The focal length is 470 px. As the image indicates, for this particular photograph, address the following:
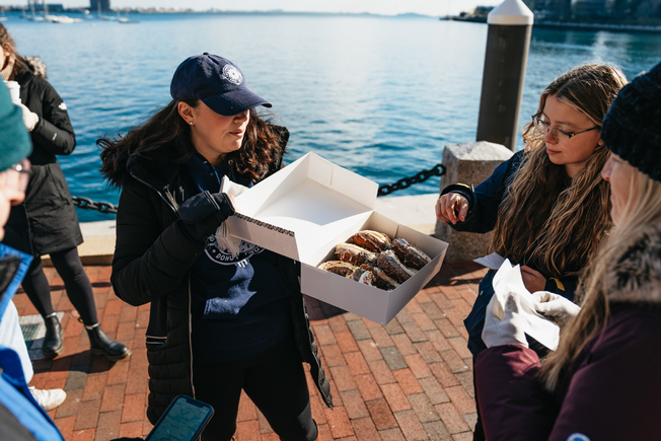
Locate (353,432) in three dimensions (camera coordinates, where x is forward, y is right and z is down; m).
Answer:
(3.03, 0.15, 1.37)

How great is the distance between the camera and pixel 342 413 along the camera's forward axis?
10.4 feet

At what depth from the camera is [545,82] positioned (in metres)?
28.6

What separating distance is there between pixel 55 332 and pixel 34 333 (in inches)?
13.7

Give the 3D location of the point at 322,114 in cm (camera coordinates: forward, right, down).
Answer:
(2154, -33, -483)

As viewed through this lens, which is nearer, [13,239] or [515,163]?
[515,163]

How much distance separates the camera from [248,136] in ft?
7.76

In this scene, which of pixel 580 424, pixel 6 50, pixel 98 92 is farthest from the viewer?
pixel 98 92

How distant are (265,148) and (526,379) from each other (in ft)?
5.49

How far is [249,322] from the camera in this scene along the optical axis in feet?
7.07

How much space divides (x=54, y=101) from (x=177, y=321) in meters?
2.26

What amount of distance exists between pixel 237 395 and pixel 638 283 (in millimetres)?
1847

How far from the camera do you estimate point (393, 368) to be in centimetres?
358

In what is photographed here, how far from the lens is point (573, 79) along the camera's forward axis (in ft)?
6.58

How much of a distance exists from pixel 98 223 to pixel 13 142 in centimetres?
551

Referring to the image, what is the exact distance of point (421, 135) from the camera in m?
18.9

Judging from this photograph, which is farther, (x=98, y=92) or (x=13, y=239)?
(x=98, y=92)

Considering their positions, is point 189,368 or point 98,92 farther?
point 98,92

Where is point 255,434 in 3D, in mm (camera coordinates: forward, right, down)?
(3007, -476, 1371)

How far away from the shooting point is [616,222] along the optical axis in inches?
46.7

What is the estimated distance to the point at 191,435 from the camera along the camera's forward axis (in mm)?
1425

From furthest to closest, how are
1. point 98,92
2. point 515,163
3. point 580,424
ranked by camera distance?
point 98,92, point 515,163, point 580,424

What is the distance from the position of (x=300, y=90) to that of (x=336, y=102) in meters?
3.40
